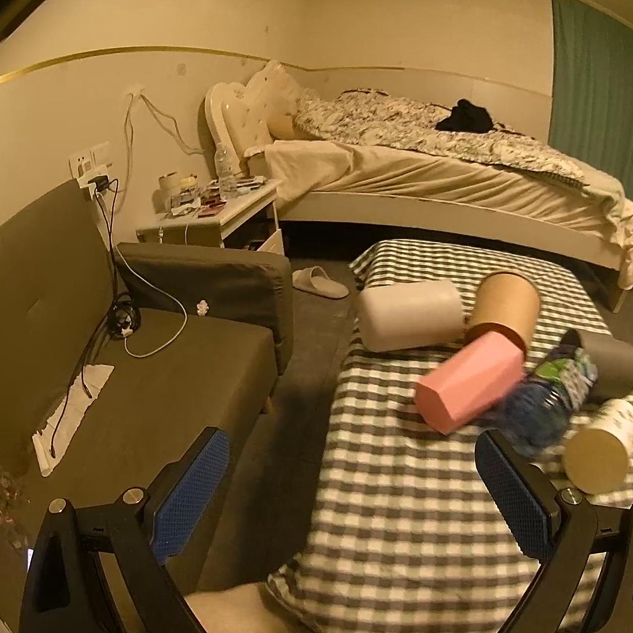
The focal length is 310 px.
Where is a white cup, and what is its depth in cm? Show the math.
Pixel: (410, 314)
Edges: (358, 321), (463, 308)
Size in the image = √((463 - 358)² + (321 - 308)²) = 106 px
Real size ≈ 10.8 cm
Depth = focal length × real size / size in the image = 310 × 10.8 / 106 = 31.6 cm
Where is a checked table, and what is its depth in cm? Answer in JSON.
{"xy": [412, 513], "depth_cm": 21.2}
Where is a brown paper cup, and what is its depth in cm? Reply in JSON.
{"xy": [505, 307], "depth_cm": 28.4}
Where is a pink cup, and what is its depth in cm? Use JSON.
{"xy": [470, 390], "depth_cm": 24.2}
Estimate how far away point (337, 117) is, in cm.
123.1
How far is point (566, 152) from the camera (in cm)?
187.5
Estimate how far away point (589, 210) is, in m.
0.98
